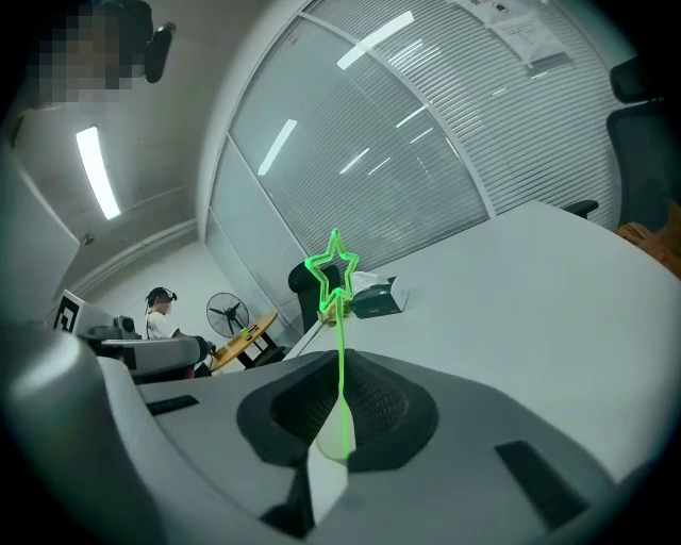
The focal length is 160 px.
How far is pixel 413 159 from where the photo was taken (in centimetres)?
57.4

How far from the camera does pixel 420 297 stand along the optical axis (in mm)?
415

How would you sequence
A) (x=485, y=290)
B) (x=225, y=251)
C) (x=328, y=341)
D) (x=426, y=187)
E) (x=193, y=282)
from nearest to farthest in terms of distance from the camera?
(x=485, y=290) → (x=328, y=341) → (x=426, y=187) → (x=225, y=251) → (x=193, y=282)

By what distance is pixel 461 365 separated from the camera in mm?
192

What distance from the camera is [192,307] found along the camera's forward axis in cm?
213.9

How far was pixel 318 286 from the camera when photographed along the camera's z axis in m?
1.04

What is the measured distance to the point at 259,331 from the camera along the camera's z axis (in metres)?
1.31

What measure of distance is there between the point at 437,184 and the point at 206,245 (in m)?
3.35

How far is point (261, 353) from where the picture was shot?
2344 millimetres

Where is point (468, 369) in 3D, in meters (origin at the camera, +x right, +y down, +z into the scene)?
(0.188, 0.145, 0.177)

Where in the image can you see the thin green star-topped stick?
(341, 340)

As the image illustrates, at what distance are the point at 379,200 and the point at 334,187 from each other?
10.25 inches

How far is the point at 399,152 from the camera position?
0.59m

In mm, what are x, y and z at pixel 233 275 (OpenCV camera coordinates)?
(-1662, 61, 2227)

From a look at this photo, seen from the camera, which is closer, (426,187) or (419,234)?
(426,187)

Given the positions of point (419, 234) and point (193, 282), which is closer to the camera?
point (419, 234)

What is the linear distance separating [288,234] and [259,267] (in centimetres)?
75.0

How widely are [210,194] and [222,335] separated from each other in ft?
6.75
